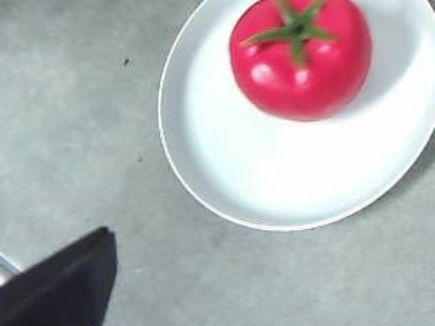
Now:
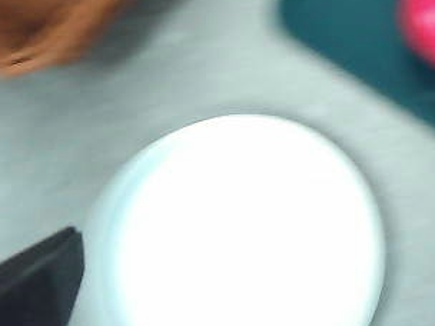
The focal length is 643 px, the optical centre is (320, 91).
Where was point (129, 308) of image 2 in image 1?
[202, 150]
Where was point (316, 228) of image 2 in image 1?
[378, 44]
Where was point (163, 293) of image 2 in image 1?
[233, 132]
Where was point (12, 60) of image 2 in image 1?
out of view
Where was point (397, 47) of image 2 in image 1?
out of view
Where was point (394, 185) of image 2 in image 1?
out of view
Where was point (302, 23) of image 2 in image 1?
out of view
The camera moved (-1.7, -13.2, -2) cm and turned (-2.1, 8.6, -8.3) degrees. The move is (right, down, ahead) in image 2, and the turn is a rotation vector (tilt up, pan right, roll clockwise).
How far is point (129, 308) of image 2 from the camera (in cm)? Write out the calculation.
Match in image 1: (202, 150)
Lens distortion: small
With the camera's turn undone = (202, 150) rotated by (2.1, -8.6, 8.3) degrees = (93, 103)
Shift in y = 103 − 308 = -205 px
Pixels from centre = 103 − 91 = 12 px
Depth = (focal length × move down − pixels from centre × move ahead) / shift = (643 × (-13.2) − 12 × (-2)) / (-205) = (-8487.6 − (-24)) / (-205) = -8463.6 / (-205) = 41.3 cm
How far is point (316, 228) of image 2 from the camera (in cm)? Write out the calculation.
Match in image 1: (378, 44)
Lens distortion: small
With the camera's turn undone = (378, 44) rotated by (2.1, -8.6, 8.3) degrees = (290, 22)
Shift in y = 22 − 228 = -206 px
Pixels from centre = 22 − 91 = -69 px
Depth = (focal length × move down − pixels from centre × move ahead) / shift = (643 × (-13.2) − (-69) × (-2)) / (-206) = (-8487.6 − 138) / (-206) = -8625.6 / (-206) = 41.9 cm
